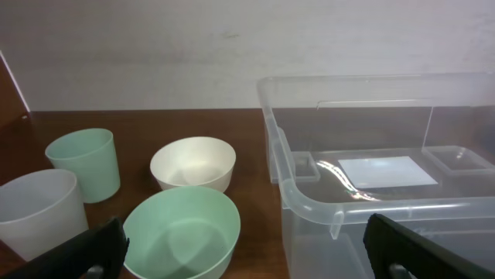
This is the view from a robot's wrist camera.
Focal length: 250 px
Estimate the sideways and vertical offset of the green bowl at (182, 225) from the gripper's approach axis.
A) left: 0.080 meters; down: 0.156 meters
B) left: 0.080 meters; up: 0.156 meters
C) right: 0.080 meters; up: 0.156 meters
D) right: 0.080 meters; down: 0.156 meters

A)

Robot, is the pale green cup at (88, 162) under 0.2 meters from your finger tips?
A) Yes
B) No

B)

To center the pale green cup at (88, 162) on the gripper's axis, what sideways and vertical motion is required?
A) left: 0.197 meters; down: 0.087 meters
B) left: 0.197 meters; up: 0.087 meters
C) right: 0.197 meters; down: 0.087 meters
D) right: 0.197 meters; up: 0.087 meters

A)

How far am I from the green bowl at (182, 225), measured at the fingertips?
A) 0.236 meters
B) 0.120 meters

A)

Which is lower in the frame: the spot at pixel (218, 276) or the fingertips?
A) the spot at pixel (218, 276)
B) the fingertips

A)

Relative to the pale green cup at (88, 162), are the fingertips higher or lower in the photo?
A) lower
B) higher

A)

